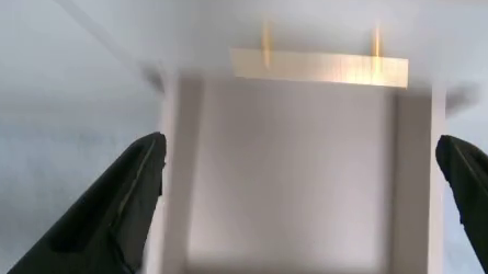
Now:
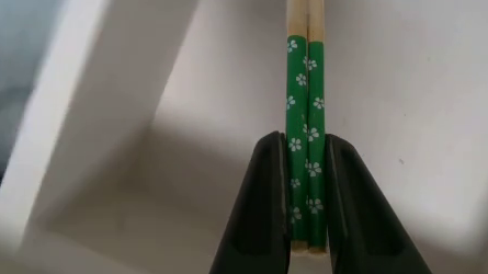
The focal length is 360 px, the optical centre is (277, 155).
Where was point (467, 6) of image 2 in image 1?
[322, 148]
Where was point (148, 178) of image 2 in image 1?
out of view
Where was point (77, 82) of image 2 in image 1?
[155, 261]
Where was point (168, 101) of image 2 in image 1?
[192, 248]
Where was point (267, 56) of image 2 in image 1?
[232, 206]
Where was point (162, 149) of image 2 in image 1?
[193, 273]
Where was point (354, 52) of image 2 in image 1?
[275, 189]
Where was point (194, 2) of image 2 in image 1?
[188, 194]
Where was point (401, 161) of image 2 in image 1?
[321, 236]
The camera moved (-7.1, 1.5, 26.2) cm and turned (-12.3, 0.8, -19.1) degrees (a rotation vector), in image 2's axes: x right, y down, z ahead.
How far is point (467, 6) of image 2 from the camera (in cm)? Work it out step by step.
Match in image 1: (322, 148)
Lens distortion: small
Corrected for the turn = (322, 148) rotated by (12.3, -0.8, 19.1) degrees = (331, 86)
Shift in x = 331 - 467 = -136 px
Pixels from centre = 331 - 277 = 54 px
Depth = (focal length × move right - pixels from centre × move ahead) / shift = (360 × (-7.1) - 54 × 26.2) / (-136) = (-2556 - 1414.8) / (-136) = -3970.8 / (-136) = 29.2 cm
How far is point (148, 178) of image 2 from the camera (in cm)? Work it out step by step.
Match in image 1: out of view, so can't triangulate
Estimated depth ≈ 31.1 cm
